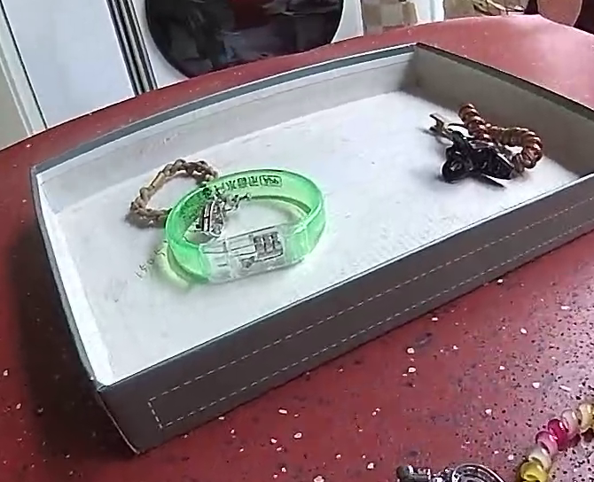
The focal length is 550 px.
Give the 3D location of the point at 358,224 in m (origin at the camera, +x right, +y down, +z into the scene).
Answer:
(0.029, -0.008, 0.257)

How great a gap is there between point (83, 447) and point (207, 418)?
0.048 m

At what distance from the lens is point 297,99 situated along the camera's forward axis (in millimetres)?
372

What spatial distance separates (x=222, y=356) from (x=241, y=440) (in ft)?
0.103

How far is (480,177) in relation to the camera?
285mm

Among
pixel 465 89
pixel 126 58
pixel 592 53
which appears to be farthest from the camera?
pixel 126 58

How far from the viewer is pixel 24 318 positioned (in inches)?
9.63

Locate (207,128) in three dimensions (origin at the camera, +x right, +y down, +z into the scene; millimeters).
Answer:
(-56, -75, 350)

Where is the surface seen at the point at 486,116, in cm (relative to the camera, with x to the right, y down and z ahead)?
(12.8, -9.1, 35.7)

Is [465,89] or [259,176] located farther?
[465,89]

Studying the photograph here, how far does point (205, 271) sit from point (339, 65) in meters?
0.214

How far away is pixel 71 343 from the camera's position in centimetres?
22.3

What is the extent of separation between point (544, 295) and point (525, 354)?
37 millimetres

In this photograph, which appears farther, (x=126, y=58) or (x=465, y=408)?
(x=126, y=58)

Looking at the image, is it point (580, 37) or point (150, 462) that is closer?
point (150, 462)

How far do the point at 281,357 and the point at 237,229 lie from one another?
0.101 m

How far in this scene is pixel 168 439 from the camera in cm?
17.3

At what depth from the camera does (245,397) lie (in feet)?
0.590

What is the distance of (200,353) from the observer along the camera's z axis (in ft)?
0.522

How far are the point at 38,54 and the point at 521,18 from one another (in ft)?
3.460

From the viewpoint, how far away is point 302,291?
0.222m

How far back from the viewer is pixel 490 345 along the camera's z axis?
0.633 feet

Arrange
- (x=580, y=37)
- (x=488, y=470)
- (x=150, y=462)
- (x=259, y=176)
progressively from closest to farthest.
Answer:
(x=488, y=470), (x=150, y=462), (x=259, y=176), (x=580, y=37)
